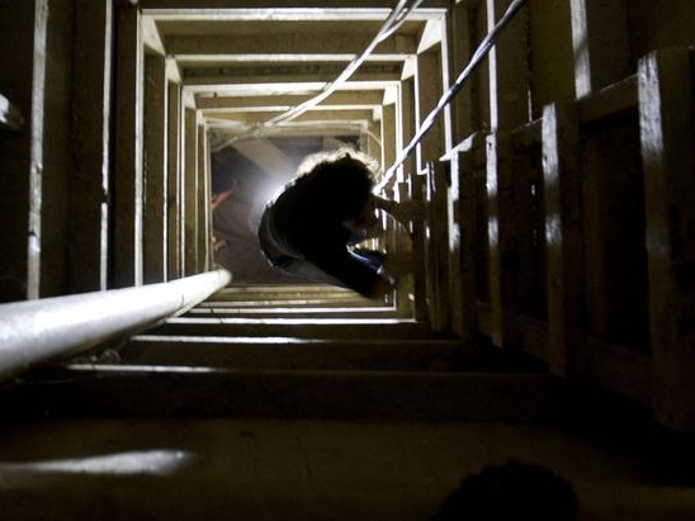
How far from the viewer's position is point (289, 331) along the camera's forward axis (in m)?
3.67

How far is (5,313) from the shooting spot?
1646 millimetres

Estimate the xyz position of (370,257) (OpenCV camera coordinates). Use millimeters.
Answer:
(223, -48, 6596)

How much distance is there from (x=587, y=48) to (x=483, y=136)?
68 centimetres

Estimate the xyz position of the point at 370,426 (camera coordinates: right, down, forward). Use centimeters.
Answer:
(7, 59, 223)

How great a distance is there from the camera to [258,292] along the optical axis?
7.84 metres

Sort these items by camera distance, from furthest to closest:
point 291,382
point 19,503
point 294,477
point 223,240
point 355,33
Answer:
point 223,240 > point 355,33 > point 291,382 > point 294,477 > point 19,503

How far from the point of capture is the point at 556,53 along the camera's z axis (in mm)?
3980

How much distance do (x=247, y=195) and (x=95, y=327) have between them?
13.0 m

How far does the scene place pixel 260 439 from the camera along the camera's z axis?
6.63 feet

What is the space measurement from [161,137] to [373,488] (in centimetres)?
501

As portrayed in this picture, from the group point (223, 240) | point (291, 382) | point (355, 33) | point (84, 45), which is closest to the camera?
point (291, 382)

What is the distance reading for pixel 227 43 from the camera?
5.85 m

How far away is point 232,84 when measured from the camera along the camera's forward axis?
678cm

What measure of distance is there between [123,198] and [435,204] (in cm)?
242

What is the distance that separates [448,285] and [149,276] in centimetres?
311

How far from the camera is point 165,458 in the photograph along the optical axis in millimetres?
1673

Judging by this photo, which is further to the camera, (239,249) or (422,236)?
(239,249)

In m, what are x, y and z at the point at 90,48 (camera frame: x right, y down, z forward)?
(-1.78, -1.47, 3.69)

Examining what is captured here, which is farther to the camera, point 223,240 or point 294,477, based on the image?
point 223,240

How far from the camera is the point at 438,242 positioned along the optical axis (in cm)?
366

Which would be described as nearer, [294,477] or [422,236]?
[294,477]

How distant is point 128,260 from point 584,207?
10.6 feet
